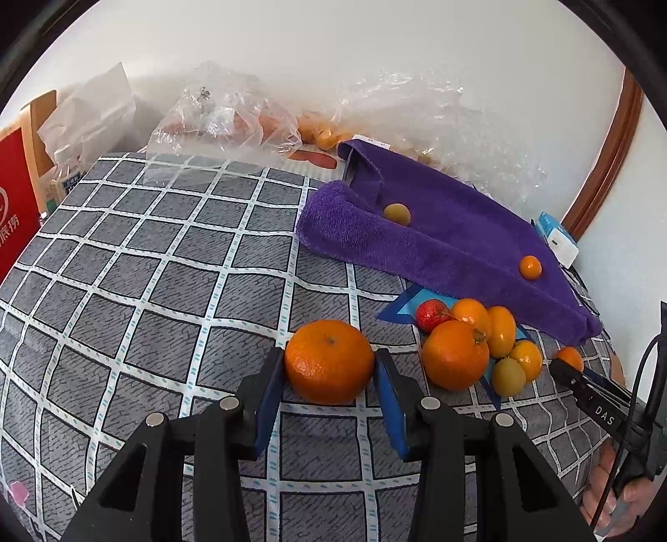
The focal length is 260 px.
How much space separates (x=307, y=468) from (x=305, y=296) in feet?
0.313

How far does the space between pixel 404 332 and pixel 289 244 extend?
9.8 cm

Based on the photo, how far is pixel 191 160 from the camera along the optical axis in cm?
21.0

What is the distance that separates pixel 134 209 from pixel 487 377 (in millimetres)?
304

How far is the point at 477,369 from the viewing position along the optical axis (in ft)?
0.394

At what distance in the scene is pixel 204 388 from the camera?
0.337ft

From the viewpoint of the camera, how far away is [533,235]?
31.8 cm

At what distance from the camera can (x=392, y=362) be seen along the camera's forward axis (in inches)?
4.01

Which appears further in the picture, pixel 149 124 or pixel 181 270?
pixel 149 124

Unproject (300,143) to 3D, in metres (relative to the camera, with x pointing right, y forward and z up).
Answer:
(-0.028, 0.218, 0.141)

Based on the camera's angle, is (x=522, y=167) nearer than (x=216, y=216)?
No

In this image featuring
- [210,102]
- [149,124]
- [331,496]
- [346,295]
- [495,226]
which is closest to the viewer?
[331,496]

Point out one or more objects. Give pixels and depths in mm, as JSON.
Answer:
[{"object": "mandarin", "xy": [329, 361], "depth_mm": 101}, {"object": "grey checked bedcover", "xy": [167, 292], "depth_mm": 128}]

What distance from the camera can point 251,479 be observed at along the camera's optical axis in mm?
81

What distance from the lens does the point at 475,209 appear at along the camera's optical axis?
1.072ft

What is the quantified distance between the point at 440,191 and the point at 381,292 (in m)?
0.234

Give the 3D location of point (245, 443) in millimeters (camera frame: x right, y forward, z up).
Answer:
(-24, 62, -44)

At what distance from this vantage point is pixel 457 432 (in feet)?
0.198
